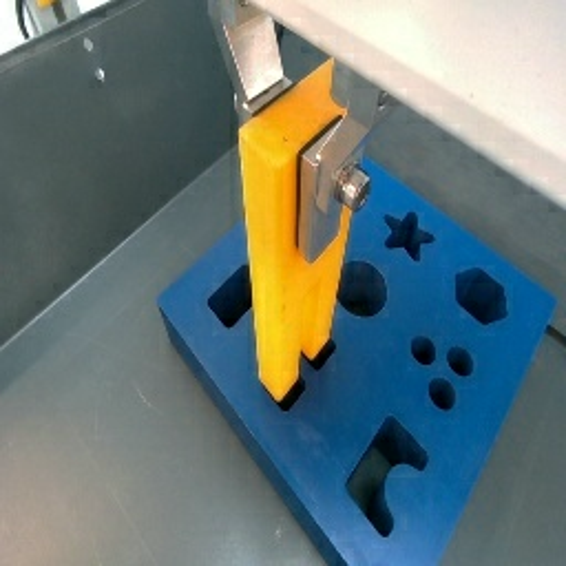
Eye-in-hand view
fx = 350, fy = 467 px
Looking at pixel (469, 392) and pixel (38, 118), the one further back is pixel (38, 118).
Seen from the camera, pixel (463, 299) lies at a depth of 30.9 centimeters.
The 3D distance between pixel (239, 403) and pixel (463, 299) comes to 21.3 centimeters.
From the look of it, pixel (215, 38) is 37.5 centimeters from the camera.
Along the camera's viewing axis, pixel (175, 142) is 38.0 centimeters out.
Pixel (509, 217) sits 32.4 centimeters from the camera.
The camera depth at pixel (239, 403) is 23.4 centimeters.
